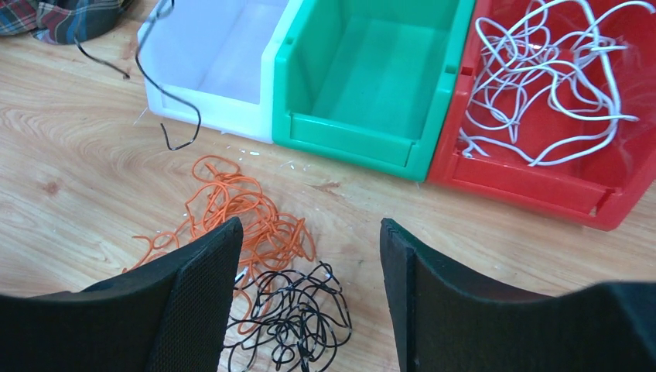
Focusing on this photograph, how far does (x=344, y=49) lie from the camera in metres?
0.32

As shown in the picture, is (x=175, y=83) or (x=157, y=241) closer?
(x=157, y=241)

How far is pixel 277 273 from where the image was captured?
252 millimetres

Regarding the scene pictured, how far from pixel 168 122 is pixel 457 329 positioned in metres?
0.33

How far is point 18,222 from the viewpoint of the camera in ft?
0.99

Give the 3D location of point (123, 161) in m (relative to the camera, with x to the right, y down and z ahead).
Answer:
(-0.191, -0.021, 0.312)

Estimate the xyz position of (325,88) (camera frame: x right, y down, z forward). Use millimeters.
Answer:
(0, -88, 309)

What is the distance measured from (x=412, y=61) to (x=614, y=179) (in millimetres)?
182

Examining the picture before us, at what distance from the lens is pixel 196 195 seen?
0.29m

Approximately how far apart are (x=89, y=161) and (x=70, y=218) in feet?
0.18

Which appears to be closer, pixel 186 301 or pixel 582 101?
pixel 186 301

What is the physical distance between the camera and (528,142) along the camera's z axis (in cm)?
26.1

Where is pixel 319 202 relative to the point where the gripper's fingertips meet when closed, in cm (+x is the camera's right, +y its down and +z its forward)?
(0.1, -0.5, 12.2)

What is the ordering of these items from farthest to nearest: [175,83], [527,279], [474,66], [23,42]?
[23,42], [175,83], [527,279], [474,66]

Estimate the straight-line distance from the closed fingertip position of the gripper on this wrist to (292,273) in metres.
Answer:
0.12

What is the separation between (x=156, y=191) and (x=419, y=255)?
0.873 ft

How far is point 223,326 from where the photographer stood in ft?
0.40

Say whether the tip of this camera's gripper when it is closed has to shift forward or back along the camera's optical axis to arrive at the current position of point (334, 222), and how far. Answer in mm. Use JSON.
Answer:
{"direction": "forward", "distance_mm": 114}

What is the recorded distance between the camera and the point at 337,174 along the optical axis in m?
0.28

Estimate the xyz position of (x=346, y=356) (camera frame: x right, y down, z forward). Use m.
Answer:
(0.015, 0.118, 0.227)

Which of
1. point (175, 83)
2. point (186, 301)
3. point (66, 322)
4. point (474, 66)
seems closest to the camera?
point (66, 322)

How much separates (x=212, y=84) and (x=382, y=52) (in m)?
0.17

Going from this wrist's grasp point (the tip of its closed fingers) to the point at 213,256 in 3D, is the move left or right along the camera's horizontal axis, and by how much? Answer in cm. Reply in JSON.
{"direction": "left", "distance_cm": 3.1}

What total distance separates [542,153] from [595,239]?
70 mm

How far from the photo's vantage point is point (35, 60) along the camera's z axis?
14.95 inches

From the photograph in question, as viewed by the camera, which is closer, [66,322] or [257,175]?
[66,322]

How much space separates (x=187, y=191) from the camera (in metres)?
0.29
